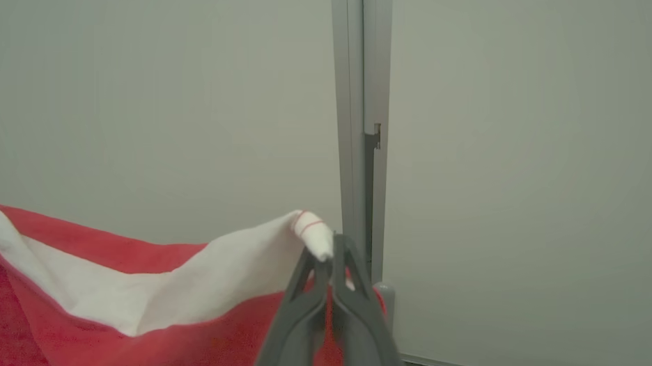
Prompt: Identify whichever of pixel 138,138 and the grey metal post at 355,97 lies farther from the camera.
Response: The farther one is pixel 138,138.

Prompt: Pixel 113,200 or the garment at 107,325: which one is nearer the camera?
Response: The garment at 107,325 is the nearer one.

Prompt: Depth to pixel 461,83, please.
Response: Close to 0.426 m.

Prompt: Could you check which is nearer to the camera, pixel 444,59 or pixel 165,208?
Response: I'd say pixel 444,59.

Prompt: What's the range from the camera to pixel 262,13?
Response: Looks like 0.466 m.

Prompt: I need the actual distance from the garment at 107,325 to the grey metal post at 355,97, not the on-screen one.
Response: My estimate is 0.390 m.

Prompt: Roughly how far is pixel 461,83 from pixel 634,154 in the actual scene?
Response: They're about 0.216 m apart.

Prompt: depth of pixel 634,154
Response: It's roughly 0.397 m from the lens.

